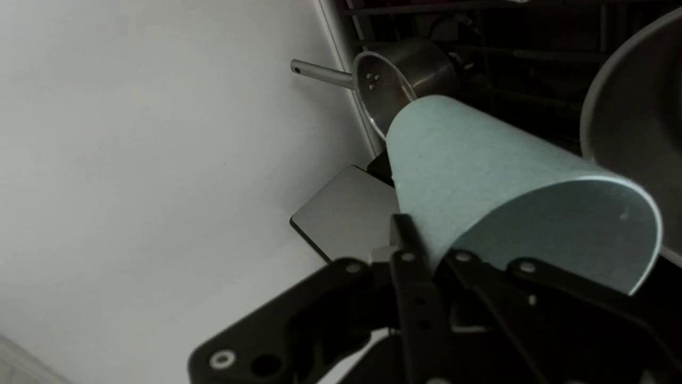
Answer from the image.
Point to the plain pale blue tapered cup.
(475, 155)
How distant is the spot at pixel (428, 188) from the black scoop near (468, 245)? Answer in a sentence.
I don't see any black scoop in this image.
